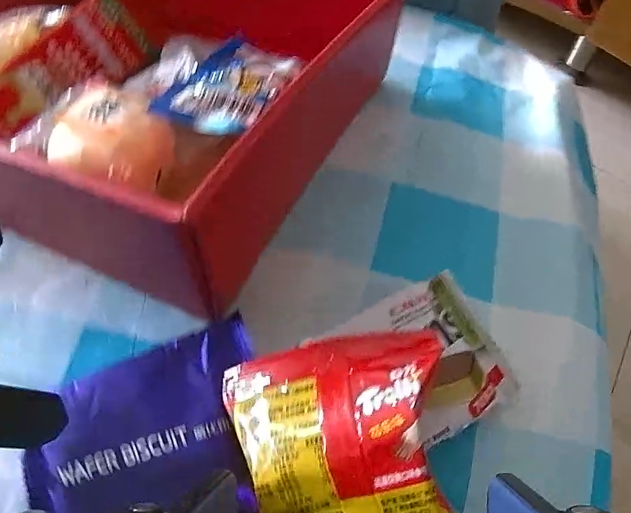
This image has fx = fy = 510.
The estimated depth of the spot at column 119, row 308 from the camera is 20.6 cm.
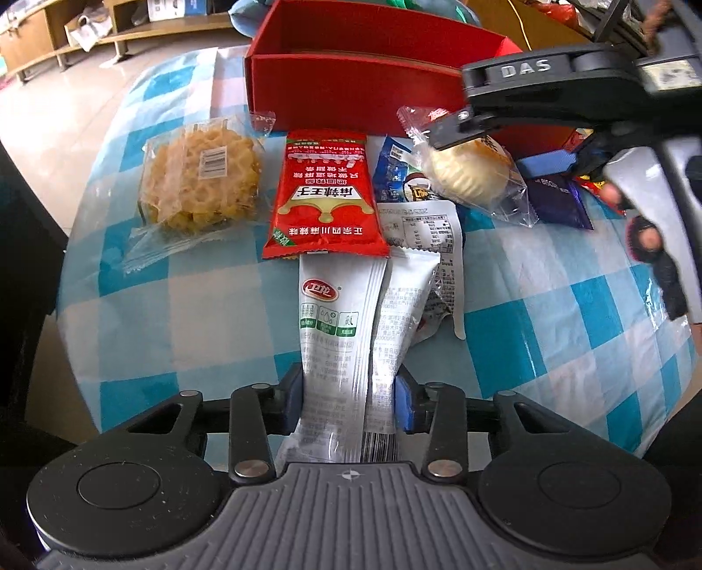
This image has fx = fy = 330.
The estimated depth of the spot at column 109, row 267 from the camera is 17.2 cm.
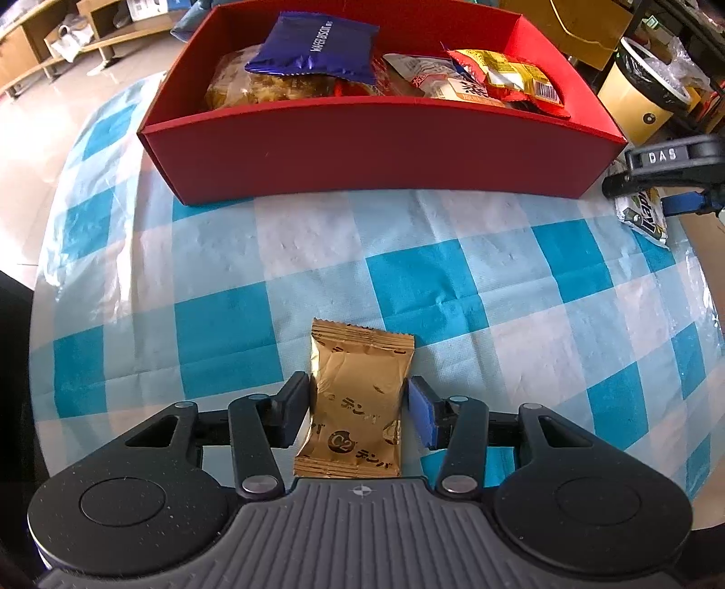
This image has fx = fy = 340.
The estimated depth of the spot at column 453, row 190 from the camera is 20.0 cm.
